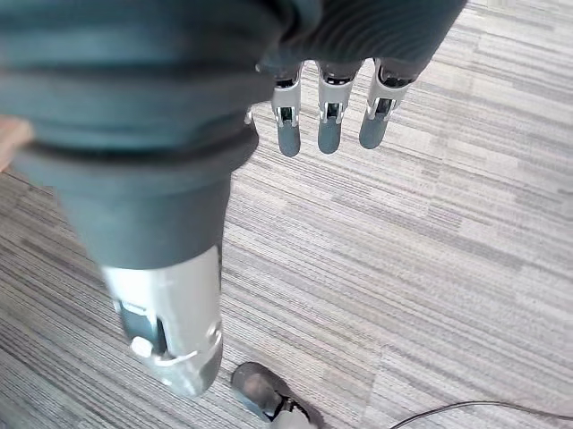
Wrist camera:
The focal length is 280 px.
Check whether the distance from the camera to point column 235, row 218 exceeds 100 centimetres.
No.
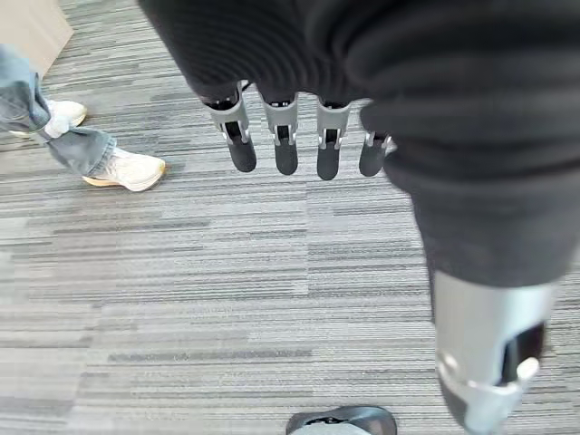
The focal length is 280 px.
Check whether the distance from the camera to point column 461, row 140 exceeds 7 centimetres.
No.
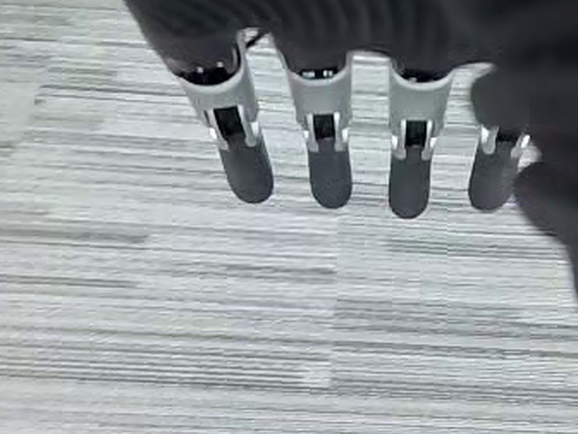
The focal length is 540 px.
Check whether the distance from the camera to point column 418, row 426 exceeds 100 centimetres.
No.
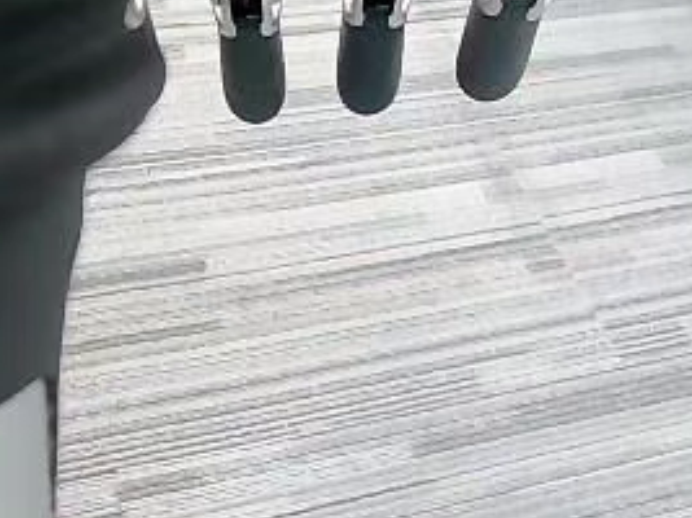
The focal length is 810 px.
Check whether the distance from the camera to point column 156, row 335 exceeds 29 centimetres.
Yes.
